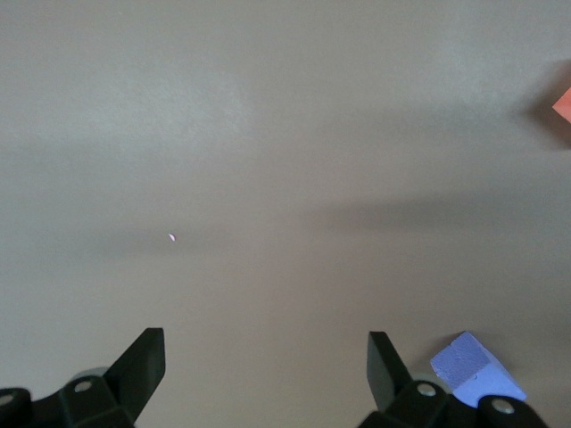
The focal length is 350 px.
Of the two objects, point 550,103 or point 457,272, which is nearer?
point 550,103

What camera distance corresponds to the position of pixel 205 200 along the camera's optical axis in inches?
15.01

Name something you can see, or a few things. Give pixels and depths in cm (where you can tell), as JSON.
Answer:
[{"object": "orange cube", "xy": [564, 107]}, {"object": "purple block", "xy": [476, 370], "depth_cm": 36.1}]

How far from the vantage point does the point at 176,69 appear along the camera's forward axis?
1.130 ft

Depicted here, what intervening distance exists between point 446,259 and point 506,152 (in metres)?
0.126

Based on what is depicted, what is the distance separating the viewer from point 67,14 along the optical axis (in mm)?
336

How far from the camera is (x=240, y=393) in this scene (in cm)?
45.4

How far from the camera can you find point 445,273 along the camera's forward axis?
0.391 meters

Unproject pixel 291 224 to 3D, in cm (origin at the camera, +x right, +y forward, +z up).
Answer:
(0.3, 38.4, -0.7)

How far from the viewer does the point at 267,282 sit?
406 millimetres

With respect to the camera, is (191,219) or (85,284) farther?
(85,284)

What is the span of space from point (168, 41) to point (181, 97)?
5.3 cm

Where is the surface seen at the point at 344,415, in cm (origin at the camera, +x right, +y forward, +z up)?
(7.5, 45.5, -26.3)

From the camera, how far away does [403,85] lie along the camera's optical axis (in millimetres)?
338

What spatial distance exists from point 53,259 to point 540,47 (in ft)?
1.862

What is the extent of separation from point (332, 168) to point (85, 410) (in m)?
0.308

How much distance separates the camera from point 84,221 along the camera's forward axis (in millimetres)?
396

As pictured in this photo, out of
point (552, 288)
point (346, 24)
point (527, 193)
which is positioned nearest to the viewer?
point (346, 24)
